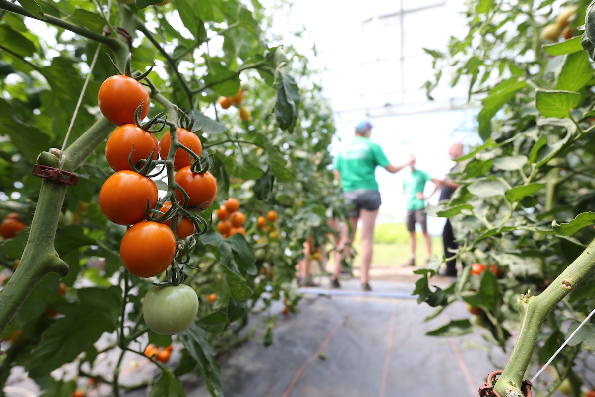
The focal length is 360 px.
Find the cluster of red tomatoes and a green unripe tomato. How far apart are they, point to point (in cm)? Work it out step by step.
Cluster of red tomatoes: pixel (143, 198), depth ≈ 20.0 cm
Green unripe tomato: pixel (170, 309), depth ≈ 20.0 cm
Gap across the image ≈ 6.4 cm
Depth gap = 20.0 - 20.0 = 0.0 cm
Straight-line distance = √(gap across the image² + depth gap²) = √(6.4² + 0.0²) = 6.4 cm
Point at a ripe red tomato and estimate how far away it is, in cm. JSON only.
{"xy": [127, 197], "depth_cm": 19.5}
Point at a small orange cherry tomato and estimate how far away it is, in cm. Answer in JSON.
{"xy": [148, 248], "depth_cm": 19.2}
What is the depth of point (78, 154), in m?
0.23
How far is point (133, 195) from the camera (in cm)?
19.6
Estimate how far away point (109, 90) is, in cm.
21.0
